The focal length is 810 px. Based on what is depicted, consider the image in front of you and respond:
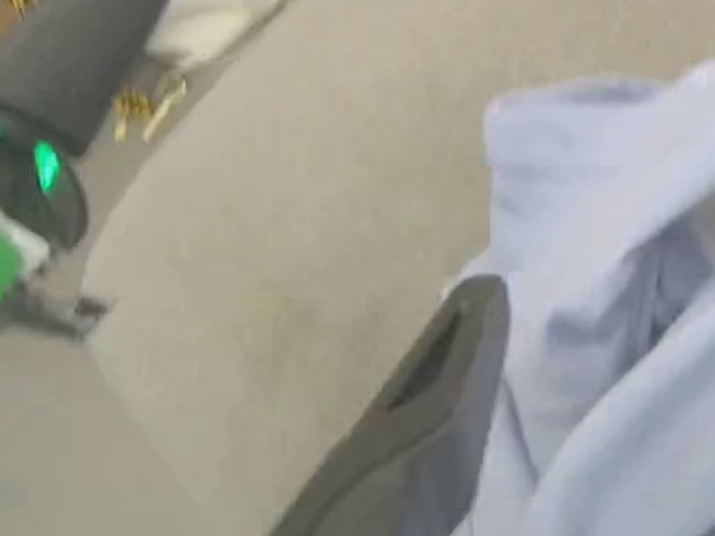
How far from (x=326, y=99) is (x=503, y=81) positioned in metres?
0.133

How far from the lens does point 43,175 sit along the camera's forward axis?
28.9 cm

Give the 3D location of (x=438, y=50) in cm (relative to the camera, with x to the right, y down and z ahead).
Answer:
(4.1, -11.6, 43.6)

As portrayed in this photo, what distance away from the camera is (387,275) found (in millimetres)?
366

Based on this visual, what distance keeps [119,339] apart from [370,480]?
44.5 centimetres

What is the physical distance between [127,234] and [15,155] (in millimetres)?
284

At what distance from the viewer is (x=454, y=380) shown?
0.093 meters

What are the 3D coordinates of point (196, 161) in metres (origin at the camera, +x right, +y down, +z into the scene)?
(-0.093, -0.066, 0.551)

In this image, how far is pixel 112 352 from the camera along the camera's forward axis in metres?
0.510

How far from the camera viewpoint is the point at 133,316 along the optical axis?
0.508m

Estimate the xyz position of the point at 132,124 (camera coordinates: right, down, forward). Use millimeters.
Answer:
(-393, -267, 1679)

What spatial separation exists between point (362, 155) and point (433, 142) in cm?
4.6

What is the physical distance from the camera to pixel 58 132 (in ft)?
0.956

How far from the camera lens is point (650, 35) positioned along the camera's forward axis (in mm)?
332

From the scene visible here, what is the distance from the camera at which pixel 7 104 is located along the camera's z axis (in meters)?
0.289

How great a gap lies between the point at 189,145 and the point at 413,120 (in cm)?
20.5

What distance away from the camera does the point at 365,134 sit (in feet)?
1.430

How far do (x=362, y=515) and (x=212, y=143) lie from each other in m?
0.493
